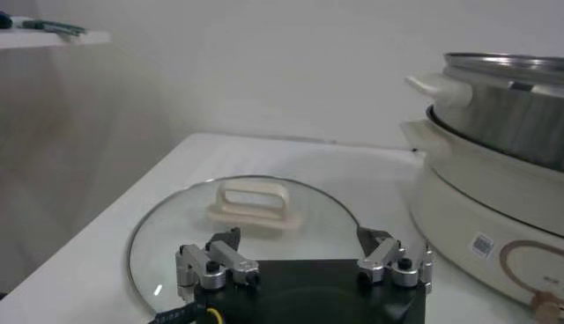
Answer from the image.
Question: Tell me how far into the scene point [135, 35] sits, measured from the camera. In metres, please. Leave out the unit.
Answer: 0.591

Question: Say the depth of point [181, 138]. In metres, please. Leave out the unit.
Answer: 0.682

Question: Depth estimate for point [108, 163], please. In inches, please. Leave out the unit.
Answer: 28.6

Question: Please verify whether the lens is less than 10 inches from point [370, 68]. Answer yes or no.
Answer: No.

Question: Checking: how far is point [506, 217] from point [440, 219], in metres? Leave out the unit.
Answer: 0.072

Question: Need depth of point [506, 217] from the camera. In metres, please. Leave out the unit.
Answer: 0.267

